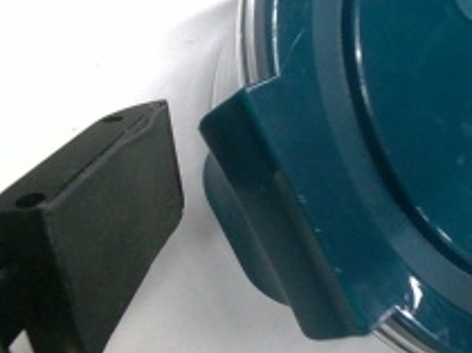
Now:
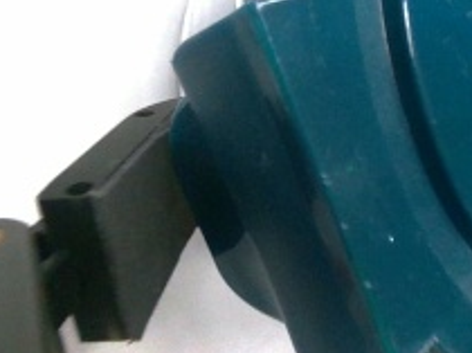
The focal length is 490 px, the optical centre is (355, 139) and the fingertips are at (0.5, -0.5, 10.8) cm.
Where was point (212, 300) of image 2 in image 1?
[250, 305]
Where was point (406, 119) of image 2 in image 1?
[368, 152]
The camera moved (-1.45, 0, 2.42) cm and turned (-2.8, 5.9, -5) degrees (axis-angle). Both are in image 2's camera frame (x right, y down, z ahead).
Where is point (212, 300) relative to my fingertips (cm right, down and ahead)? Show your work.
Same point in image 1: (250, 305)
Lens distortion: small
With the camera's turn undone = (250, 305) rotated by (2.8, -5.9, 5) degrees = (184, 271)
Disparity in y = 271 - 300 = -29 px
Pixels from centre = 271 - 139 = 132 px
Depth = (focal length * move down - pixels from centre * move ahead) / disparity = (490 * 0 - 132 * 2.42) / (-29) = (0 - 319.44) / (-29) = -319.44 / (-29) = 11.0 cm
Right of the camera = (x - centre x) * depth / focal length = (212 - 355) * 11.0 / 490 = -3.2 cm
Down from the camera = (y - centre y) * depth / focal length = (300 - 139) * 11.0 / 490 = 3.6 cm
From the fingertips = (right, down, depth) - fingertips = (-3.2, 3.6, 11.0) - (0.5, -0.5, 10.8) = (-3.7, 4.1, 0.2) cm
If I closed now, would that point be between the fingertips? no
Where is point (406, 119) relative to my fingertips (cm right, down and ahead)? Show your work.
Same point in image 1: (368, 152)
Lens distortion: small
With the camera's turn undone = (368, 152) rotated by (2.8, -5.9, 5) degrees = (317, 127)
Disparity in x = 317 - 406 = -89 px
Pixels from centre = 317 - 355 = -38 px
Depth = (focal length * move right - pixels from centre * move ahead) / disparity = (490 * (-1.45) - (-38) * 2.42) / (-89) = (-710.5 - (-91.96)) / (-89) = -618.54 / (-89) = 6.9 cm
Right of the camera = (x - centre x) * depth / focal length = (406 - 355) * 6.9 / 490 = 0.7 cm
Down from the camera = (y - centre y) * depth / focal length = (119 - 139) * 6.9 / 490 = -0.3 cm
From the fingertips = (right, down, depth) - fingertips = (0.7, -0.3, 6.9) - (0.5, -0.5, 10.8) = (0.2, 0.2, -3.9) cm
If I closed now, would that point be between the fingertips? maybe
